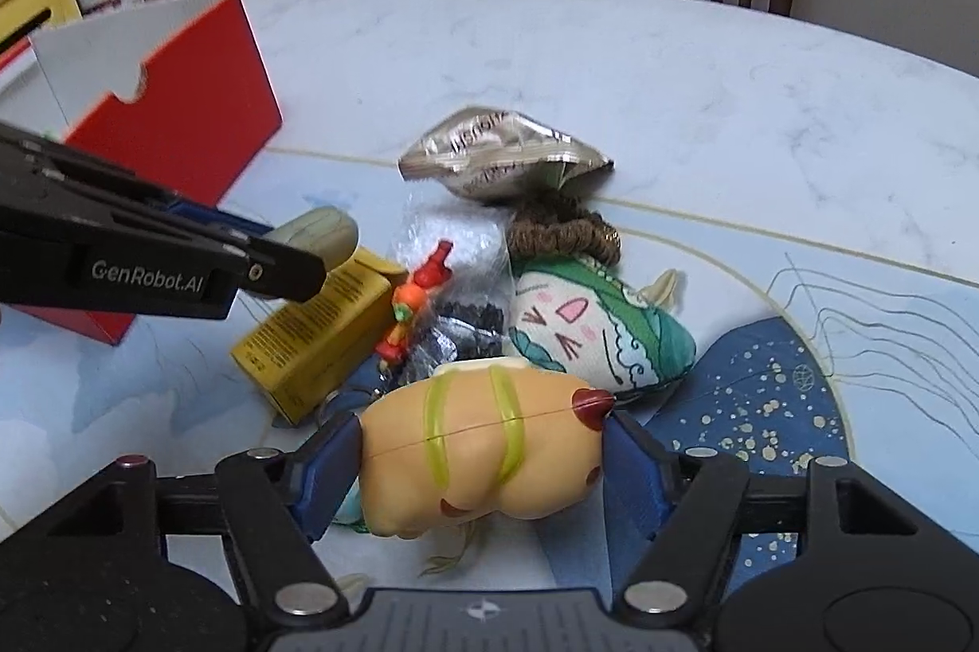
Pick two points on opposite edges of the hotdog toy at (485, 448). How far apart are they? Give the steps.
Real size ≈ 3.9 cm
Endpoints: (472, 362), (496, 513)
Size in pixels = sqrt((496 - 472)^2 + (513 - 362)^2) = 153 px
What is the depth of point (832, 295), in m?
0.257
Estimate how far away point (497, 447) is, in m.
0.134
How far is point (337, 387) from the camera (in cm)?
25.1
